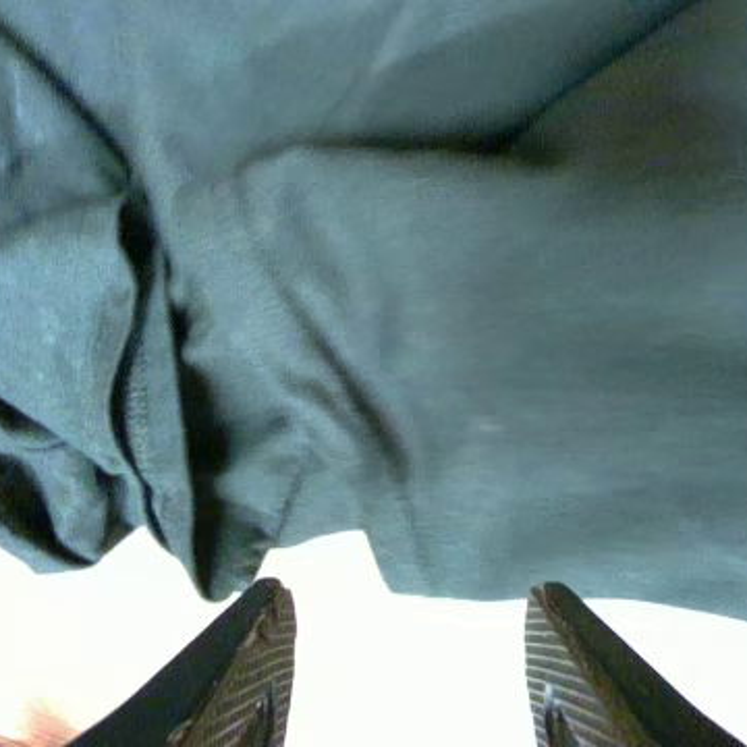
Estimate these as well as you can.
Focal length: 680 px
Input: By how much should the gripper move forward to bring its tips level with the black garment near (314, 303) (centimeters)? Answer in a sentence.
Output: Along the tool axis, the black garment near (314, 303) sits beyond the tool tip by 9.9 centimeters.
Input: Need to know: does aligning with the black garment near (314, 303) require a leftward move of the jaws?
Output: yes
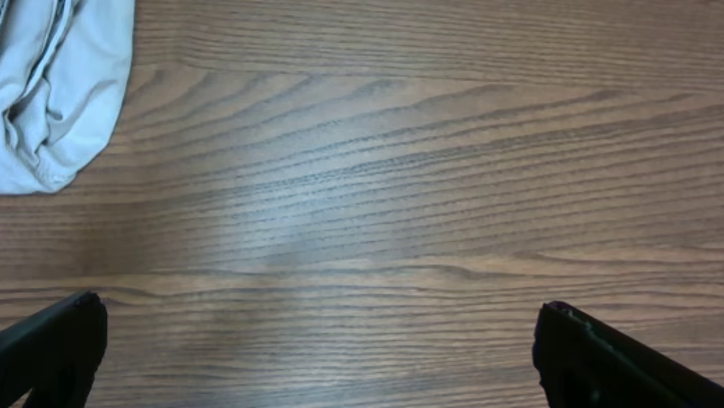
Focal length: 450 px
Input: By how much should the gripper move forward to bring its tips level with the cream garment near (13, 145) (centimeters)? Answer in a sentence.
Output: Along the tool axis, the cream garment near (13, 145) sits beyond the tool tip by 12.8 centimeters.
Input: Need to know: does aligning with the cream garment near (13, 145) require a leftward move of the jaws?
Output: yes
